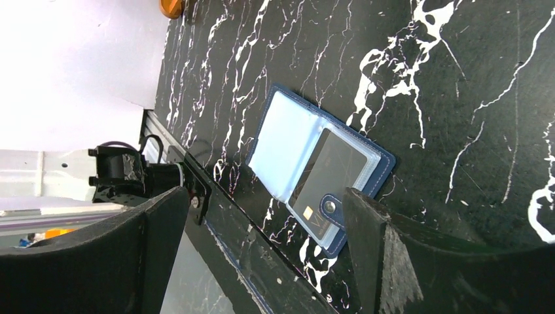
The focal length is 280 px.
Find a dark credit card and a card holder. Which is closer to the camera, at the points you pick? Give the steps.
Dark credit card: pixel (326, 174), depth: about 24.6 cm
Card holder: pixel (288, 141), depth: about 28.2 cm
Comparison: 24.6 < 28.2
Answer: dark credit card
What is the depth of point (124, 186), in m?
0.413
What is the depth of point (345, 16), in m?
0.251
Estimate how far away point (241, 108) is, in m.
0.379
